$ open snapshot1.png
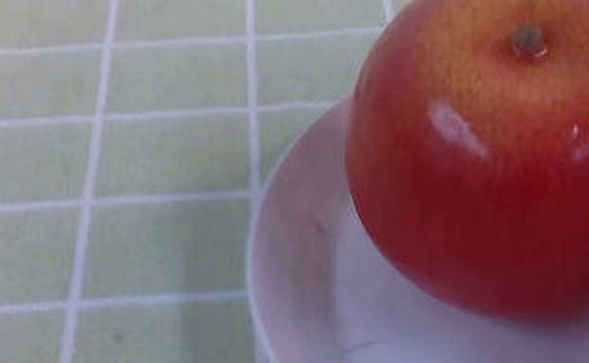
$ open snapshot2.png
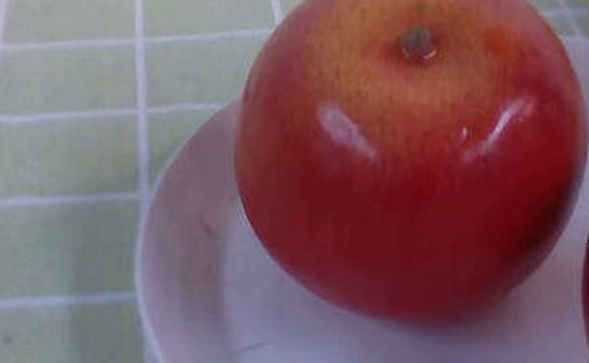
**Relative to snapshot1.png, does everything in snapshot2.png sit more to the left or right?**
left

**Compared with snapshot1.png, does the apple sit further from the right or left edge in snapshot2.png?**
right

